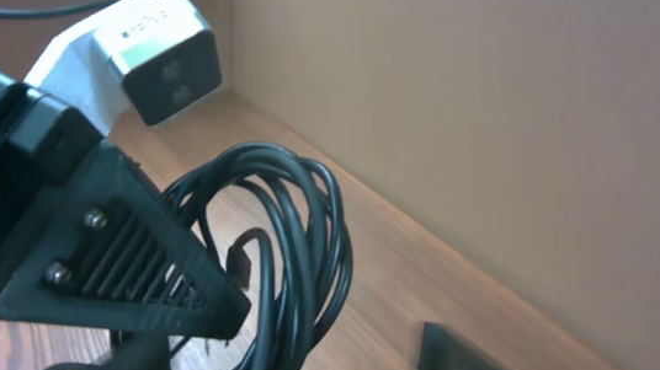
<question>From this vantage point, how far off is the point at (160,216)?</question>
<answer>Around 5.4 inches.</answer>
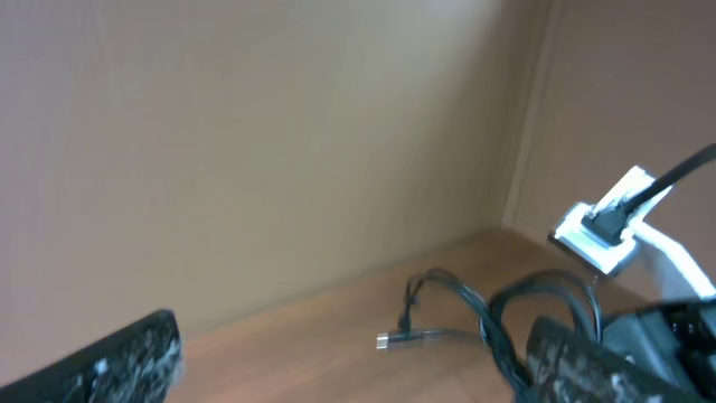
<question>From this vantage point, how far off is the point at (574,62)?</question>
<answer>Around 30.4 inches.</answer>
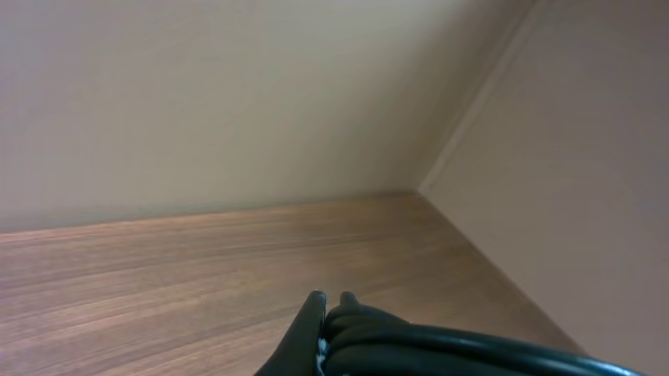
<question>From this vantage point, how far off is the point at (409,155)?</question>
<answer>Around 33.8 inches.</answer>
